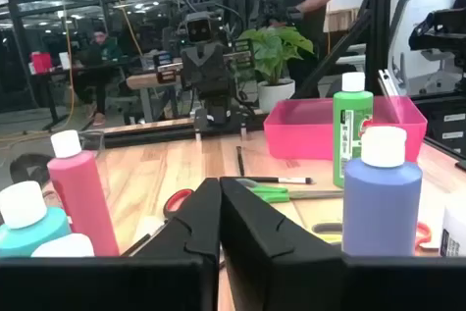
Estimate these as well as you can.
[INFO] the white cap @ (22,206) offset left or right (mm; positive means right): -126
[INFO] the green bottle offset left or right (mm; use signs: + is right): 203
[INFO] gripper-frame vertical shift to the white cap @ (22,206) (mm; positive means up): -61
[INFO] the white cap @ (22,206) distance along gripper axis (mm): 87
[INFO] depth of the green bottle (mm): 423
